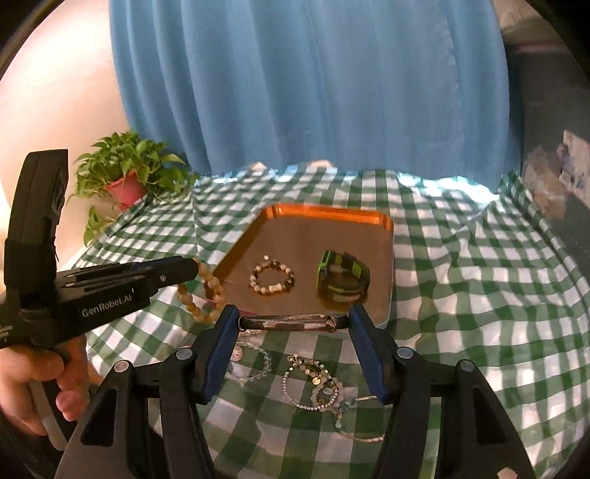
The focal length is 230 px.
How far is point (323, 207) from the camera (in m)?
0.424
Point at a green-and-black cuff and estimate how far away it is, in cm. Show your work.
Position in the image: (342, 276)
Edges: (317, 274), (369, 284)
Size in the image = sqrt((369 - 317)^2 + (284 - 274)^2) = 53 px
Real size: about 6.7 cm
Depth = focal length * real size / size in the image = 230 * 6.7 / 53 = 29.1 cm
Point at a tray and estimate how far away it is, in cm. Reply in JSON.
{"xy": [383, 258], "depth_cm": 31.7}
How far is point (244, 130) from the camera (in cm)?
61.4
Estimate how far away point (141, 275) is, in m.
0.120
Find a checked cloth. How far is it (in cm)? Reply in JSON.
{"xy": [479, 294], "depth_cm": 22.5}
